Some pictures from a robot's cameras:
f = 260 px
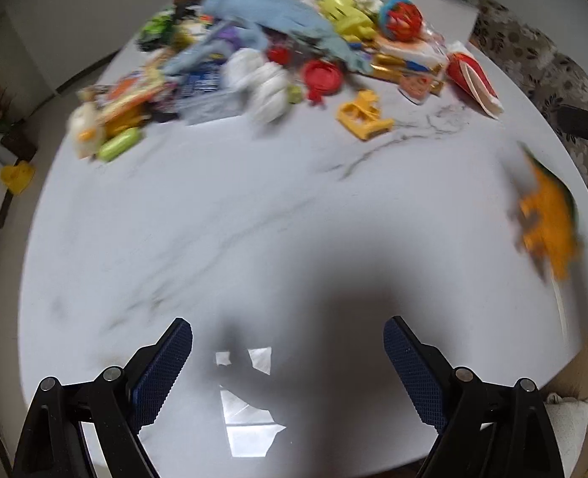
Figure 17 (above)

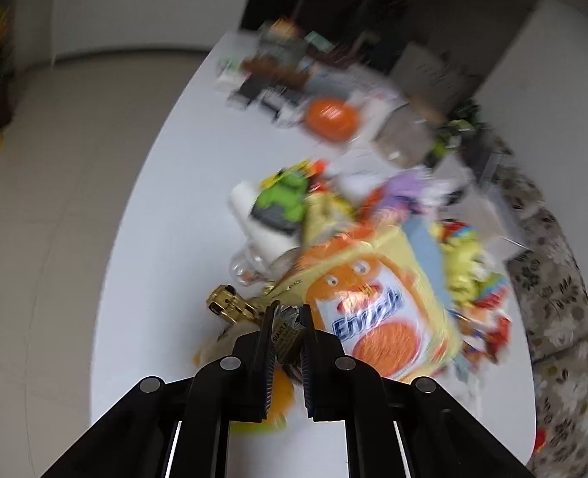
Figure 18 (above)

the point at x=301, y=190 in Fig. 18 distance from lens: 25.7 cm.
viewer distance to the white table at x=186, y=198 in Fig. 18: 30.8 cm.
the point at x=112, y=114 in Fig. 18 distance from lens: 132.4 cm.
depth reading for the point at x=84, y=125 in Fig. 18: 119.0 cm.
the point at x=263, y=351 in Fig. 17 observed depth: 14.3 cm.
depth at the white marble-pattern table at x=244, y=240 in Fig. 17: 17.1 cm.
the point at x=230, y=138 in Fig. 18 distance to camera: 40.4 cm.
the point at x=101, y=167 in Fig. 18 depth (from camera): 108.5 cm.
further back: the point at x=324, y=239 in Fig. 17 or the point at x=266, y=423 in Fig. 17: The point at x=324, y=239 in Fig. 17.
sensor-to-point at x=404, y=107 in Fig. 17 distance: 22.1 cm.
